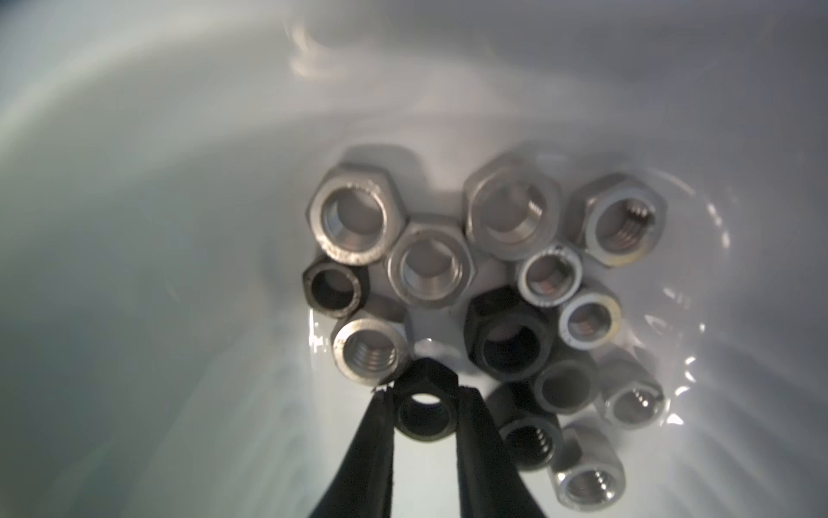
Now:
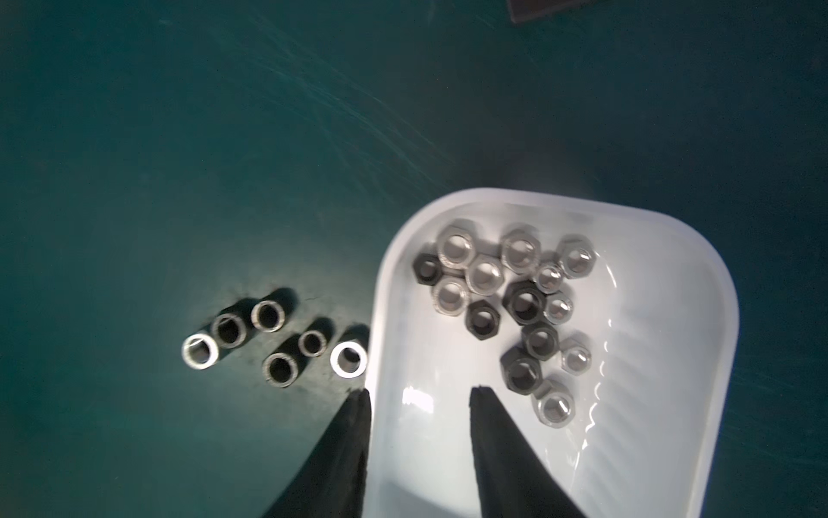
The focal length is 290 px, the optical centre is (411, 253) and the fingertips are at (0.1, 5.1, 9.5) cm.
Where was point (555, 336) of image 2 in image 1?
[587, 367]
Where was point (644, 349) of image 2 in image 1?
[773, 383]
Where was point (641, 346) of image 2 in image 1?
[766, 376]
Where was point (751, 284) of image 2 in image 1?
out of view
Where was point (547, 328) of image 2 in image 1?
[573, 359]
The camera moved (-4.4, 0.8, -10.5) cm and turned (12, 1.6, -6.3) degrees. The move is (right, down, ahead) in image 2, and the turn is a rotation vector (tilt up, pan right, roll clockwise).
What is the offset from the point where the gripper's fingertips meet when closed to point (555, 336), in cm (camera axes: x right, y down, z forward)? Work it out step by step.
In image 1: (587, 367)
Lens distortion: small
Without the rotation = (587, 367) rotated by (-12, -1.6, 6.3) degrees = (578, 463)
Shift in y = 463 - 336 = 127 px
Pixels from centre = 463 - 253 = 210 px
Depth = (focal length × move down - pixels from centre × move ahead) / shift = (290 × 0.8 - 210 × (-10.5)) / 127 = (232 - (-2205)) / 127 = 2437 / 127 = 19.2 cm
Right of the camera ≈ 9.4 cm
Down from the camera ≈ 5.1 cm
Offset = (right, down, depth) - fingertips = (9.4, 5.1, 19.2) - (0.1, 5.1, 9.5) = (9.3, 0.0, 9.7) cm
Between the fingers? no
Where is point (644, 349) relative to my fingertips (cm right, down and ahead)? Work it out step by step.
In image 1: (773, 383)
Lens distortion: small
Without the rotation = (773, 383) rotated by (-12, -1.6, 6.3) degrees = (781, 504)
Shift in y = 504 - 349 = 155 px
Pixels from centre = 504 - 253 = 251 px
Depth = (focal length × move down - pixels from centre × move ahead) / shift = (290 × 0.8 - 251 × (-10.5)) / 155 = (232 - (-2635.5)) / 155 = 2867.5 / 155 = 18.5 cm
Right of the camera ≈ 14.9 cm
Down from the camera ≈ 5.7 cm
Offset = (right, down, depth) - fingertips = (14.9, 5.7, 18.5) - (0.1, 5.1, 9.5) = (14.8, 0.6, 9.0) cm
Between the fingers? no
